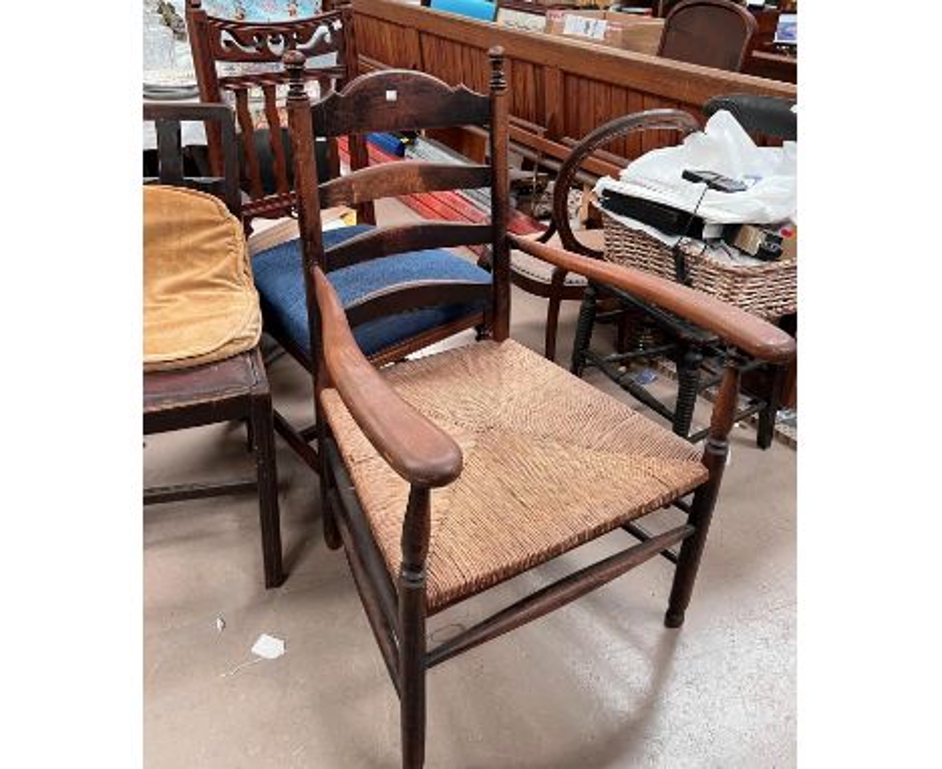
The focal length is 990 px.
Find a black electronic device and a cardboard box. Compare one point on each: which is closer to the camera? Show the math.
Black electronic device: at (653, 214), depth ≈ 219.9 cm
Cardboard box: at (608, 29), depth ≈ 327.4 cm
Comparison: 219.9 < 327.4
Answer: black electronic device
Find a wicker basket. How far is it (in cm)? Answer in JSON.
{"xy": [707, 270], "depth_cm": 213.3}
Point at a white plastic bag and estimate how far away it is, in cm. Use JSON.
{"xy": [717, 160], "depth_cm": 225.3}
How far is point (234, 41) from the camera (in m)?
2.30
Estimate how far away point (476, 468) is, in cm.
174.1
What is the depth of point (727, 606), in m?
2.07
